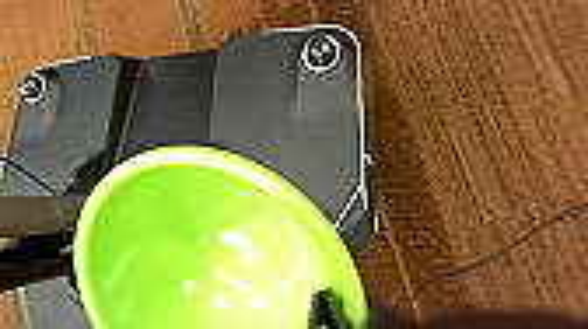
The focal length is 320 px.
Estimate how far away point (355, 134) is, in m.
0.421
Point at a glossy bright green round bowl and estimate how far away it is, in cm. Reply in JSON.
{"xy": [208, 250], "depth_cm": 16.8}
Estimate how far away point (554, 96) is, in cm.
63.5
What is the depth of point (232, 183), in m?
0.155
